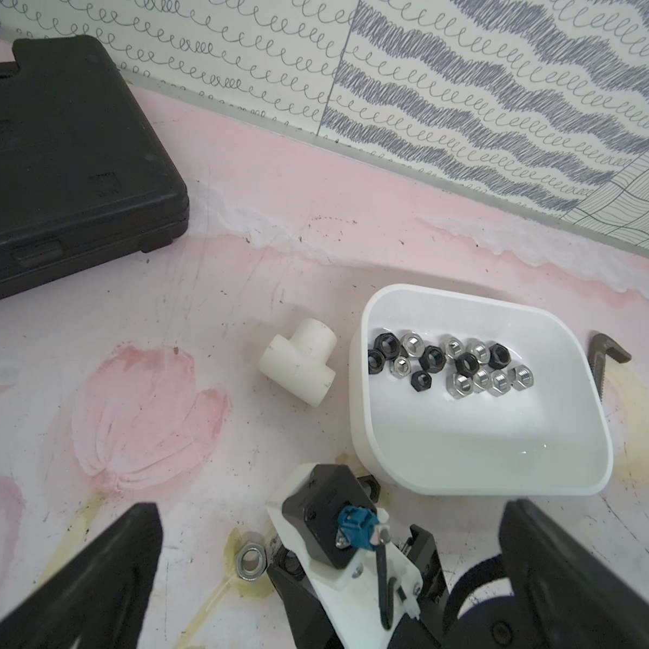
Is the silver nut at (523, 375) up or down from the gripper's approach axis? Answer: Down
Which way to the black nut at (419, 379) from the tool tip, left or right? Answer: Right
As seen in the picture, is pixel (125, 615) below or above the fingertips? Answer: Below
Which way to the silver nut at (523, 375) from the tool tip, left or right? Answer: Right
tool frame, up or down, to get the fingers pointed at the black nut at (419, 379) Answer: Down
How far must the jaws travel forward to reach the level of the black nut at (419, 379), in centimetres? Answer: 24.0 centimetres
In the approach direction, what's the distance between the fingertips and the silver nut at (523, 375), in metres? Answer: 0.271 metres
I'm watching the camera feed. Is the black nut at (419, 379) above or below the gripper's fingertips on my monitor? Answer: Above
